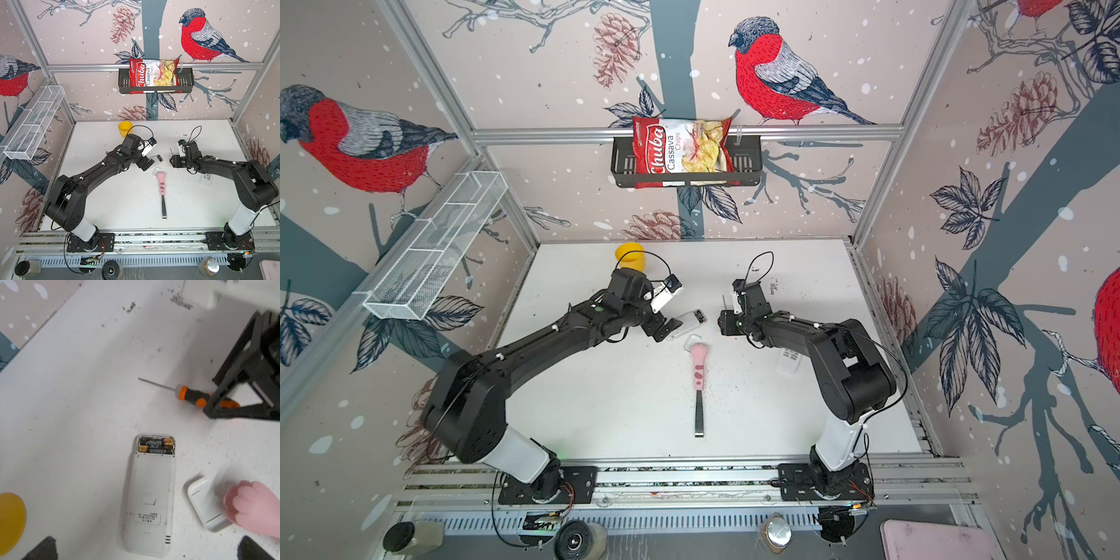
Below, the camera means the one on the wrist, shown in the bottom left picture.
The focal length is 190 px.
<question>In this image, is the remote @ (149,500) less than 7 cm from the tips of the fingers? True or false?</question>
<answer>False.</answer>
